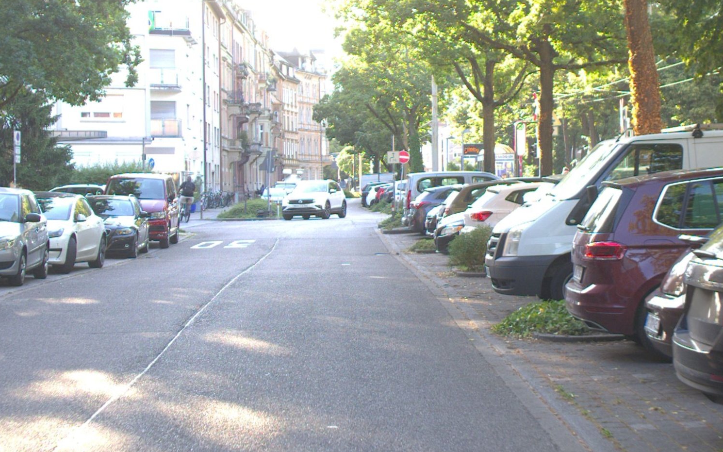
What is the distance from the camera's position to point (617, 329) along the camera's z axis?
13.7 m

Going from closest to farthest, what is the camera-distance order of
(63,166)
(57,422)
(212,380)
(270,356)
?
(57,422) → (212,380) → (270,356) → (63,166)

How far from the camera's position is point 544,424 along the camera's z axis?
1070cm

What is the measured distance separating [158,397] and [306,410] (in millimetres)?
1134

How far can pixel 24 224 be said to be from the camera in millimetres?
25109

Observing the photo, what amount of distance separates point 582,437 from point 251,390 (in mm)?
2877

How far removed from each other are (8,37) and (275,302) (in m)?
19.6

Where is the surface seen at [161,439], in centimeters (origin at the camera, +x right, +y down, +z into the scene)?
(-118, 125, 982)

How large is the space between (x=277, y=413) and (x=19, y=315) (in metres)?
8.77

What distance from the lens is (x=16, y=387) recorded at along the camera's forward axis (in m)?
12.5

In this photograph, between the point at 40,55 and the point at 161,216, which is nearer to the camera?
the point at 40,55

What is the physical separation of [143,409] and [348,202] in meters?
57.4

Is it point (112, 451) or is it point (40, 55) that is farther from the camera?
point (40, 55)

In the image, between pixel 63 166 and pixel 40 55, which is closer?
pixel 40 55

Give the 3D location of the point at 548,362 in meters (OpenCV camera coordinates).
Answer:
(1.57, 1.14, 14.06)

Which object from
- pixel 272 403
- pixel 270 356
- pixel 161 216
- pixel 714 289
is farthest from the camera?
pixel 161 216

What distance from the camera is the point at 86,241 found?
29.5 metres

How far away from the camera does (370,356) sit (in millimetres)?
14549

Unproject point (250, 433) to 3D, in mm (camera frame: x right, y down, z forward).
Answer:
(-670, 1246, 10068)

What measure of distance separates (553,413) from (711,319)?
249 cm

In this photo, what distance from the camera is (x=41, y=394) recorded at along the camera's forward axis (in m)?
12.0

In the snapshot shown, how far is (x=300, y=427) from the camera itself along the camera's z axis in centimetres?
1044

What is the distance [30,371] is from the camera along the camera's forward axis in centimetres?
1351
